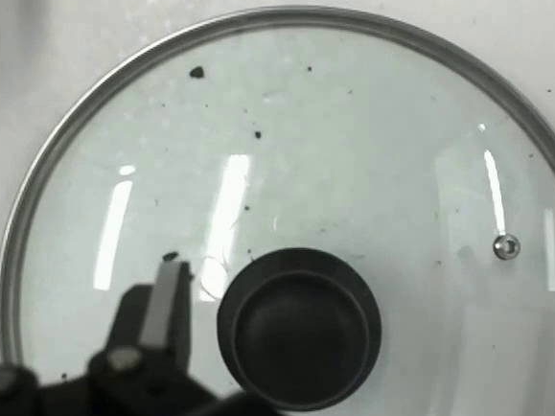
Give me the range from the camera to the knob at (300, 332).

277 mm

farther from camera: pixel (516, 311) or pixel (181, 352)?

pixel (516, 311)

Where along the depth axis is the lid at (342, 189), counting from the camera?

309 mm

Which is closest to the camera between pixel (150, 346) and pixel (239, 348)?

pixel (150, 346)

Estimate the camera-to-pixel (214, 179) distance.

310 mm

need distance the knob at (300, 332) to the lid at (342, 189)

68 mm

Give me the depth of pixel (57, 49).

310 mm

